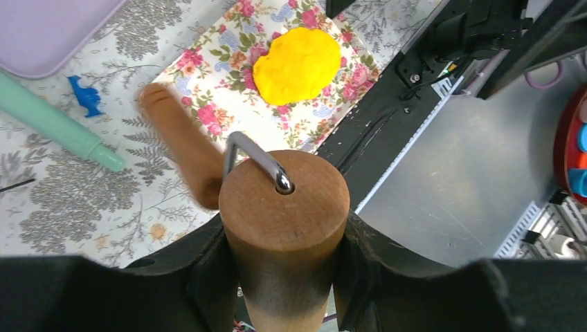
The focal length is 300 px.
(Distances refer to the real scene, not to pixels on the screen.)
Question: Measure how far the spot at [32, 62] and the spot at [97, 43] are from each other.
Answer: ~6.9 cm

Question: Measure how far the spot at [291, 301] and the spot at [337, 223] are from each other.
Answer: ~3.9 cm

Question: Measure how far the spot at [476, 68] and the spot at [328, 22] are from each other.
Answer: ~30.7 cm

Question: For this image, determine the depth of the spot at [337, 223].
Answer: ~8.3 cm

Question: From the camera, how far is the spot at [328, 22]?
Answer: ~44.1 cm

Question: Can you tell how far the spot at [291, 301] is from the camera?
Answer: ~10.3 cm

